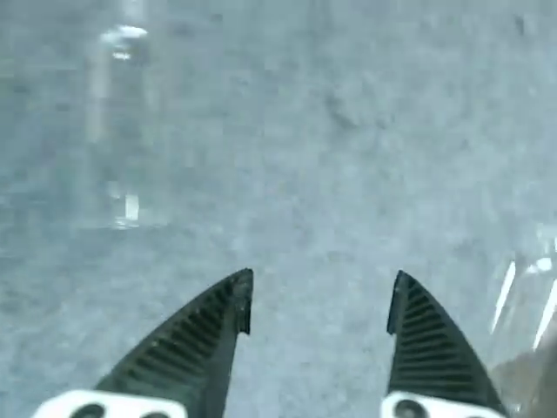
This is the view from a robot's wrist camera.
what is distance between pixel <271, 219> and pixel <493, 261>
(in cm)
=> roughly 14.6 centimetres
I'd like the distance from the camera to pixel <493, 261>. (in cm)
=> roughly 25.2 centimetres
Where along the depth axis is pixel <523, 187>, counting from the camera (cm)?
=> roughly 24.9 centimetres
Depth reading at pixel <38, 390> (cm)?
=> roughly 20.7 centimetres
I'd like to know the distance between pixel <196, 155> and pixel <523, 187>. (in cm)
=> roughly 20.2 centimetres
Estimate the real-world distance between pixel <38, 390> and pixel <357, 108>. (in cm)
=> roughly 23.0 centimetres
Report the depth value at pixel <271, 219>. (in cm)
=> roughly 22.0 centimetres
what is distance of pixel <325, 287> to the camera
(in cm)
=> roughly 23.2 centimetres
